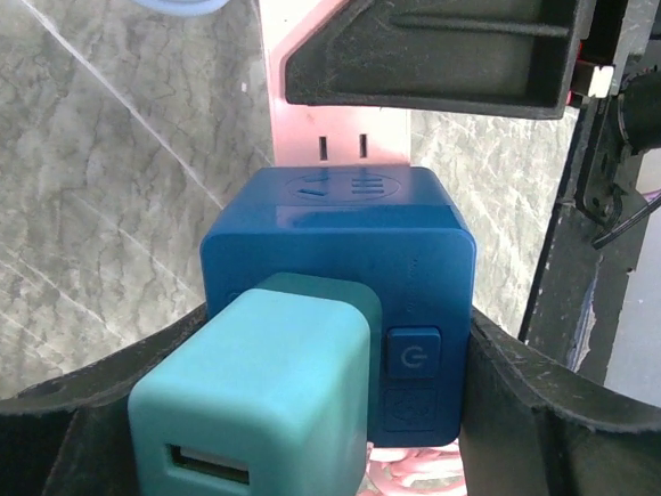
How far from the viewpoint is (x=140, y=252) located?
22.6 cm

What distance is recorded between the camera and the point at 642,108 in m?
0.37

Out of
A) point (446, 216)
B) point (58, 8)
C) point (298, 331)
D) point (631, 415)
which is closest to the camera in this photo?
point (631, 415)

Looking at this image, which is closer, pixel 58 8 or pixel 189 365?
pixel 189 365

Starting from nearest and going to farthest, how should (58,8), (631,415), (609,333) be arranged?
(631,415) < (58,8) < (609,333)

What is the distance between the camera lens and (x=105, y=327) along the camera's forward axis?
221mm

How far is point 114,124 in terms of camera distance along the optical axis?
8.62 inches

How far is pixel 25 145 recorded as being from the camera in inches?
8.02

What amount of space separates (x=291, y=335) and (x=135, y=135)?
0.571 ft

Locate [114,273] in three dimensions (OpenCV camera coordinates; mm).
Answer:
(-94, 11, 222)

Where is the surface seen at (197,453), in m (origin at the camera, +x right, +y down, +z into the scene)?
(-0.019, 0.029, 0.071)

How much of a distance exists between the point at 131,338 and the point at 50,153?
8.5cm

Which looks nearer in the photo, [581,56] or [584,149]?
[581,56]

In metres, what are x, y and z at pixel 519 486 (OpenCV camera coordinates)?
(0.031, 0.039, 0.077)

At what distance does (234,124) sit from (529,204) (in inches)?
8.93

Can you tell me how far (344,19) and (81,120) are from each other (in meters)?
0.13

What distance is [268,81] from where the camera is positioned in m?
0.15

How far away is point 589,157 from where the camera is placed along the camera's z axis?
0.38m

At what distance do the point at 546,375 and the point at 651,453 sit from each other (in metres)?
0.04

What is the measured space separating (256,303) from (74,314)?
156mm

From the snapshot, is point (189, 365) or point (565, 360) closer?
point (189, 365)

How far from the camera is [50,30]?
206mm

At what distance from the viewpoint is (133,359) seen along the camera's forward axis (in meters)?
0.10
